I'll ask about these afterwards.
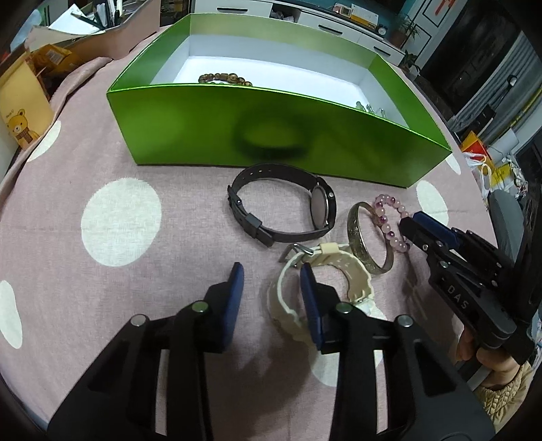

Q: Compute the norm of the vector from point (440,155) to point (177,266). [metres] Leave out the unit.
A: 0.233
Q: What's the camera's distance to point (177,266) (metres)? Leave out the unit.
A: 0.120
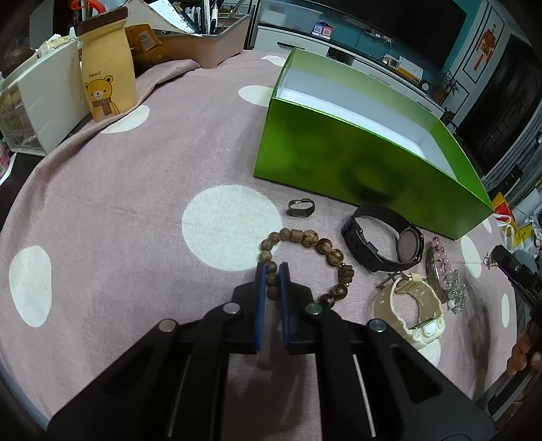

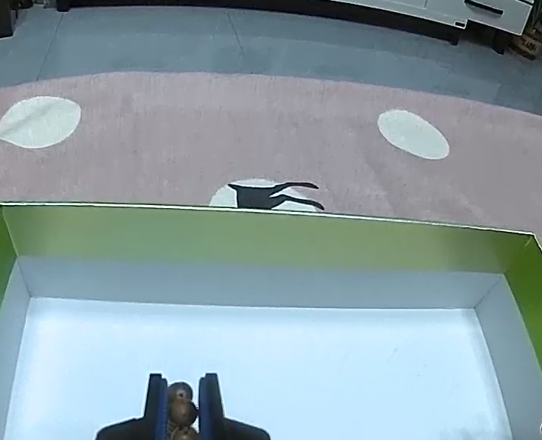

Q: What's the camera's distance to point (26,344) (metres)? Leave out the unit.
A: 0.204
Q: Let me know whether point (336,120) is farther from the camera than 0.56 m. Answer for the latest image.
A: nope
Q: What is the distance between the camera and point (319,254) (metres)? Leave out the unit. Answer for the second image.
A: 0.146
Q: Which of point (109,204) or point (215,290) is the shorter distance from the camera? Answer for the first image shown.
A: point (215,290)
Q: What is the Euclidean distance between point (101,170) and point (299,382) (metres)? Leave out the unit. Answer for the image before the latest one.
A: 0.226
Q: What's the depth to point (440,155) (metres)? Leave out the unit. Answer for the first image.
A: 0.139
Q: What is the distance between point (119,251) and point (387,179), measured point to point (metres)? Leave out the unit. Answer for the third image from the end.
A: 0.234
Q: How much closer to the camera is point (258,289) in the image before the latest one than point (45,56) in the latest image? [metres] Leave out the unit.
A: 1.162
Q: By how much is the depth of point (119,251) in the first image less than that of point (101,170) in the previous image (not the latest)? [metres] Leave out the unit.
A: 0.027
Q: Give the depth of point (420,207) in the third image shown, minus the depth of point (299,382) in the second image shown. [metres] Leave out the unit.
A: 0.250
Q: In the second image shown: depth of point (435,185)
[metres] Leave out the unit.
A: 0.135
